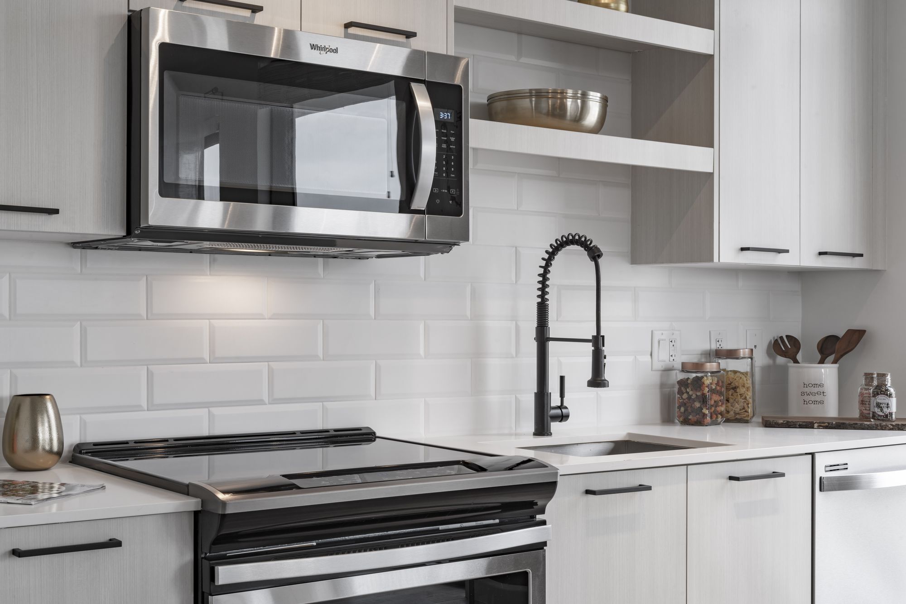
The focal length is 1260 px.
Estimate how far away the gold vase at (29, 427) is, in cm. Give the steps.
Endpoints: (33, 393), (33, 471)
Actual size: about 15.6 cm
Size in the image = 471 - 393 = 78 px
Depth = focal length * actual size / size in the image = 1260 * 15.6 / 78 = 252.0 cm
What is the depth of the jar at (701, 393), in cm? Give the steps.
Endpoints: (700, 361), (700, 425)
Actual size: about 18.6 cm
Size in the image = 425 - 361 = 64 px
Depth = focal length * actual size / size in the image = 1260 * 18.6 / 64 = 366.2 cm
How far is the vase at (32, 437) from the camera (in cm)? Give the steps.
Endpoints: (32, 393), (32, 471)
Actual size: about 15.6 cm
Size in the image = 471 - 393 = 78 px
Depth = focal length * actual size / size in the image = 1260 * 15.6 / 78 = 252.0 cm
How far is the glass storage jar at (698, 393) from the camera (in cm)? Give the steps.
Endpoints: (701, 361), (701, 425)
Actual size: about 18.7 cm
Size in the image = 425 - 361 = 64 px
Depth = focal length * actual size / size in the image = 1260 * 18.7 / 64 = 368.2 cm
